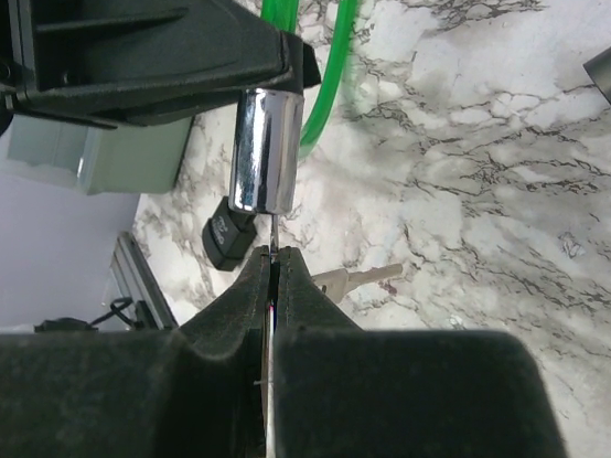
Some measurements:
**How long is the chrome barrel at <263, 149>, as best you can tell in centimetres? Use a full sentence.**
In the real world, the longest dimension of the chrome barrel at <263, 149> is about 3.9 cm.

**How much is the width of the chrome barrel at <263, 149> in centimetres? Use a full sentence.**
The physical width of the chrome barrel at <263, 149> comes out to 2.0 cm.

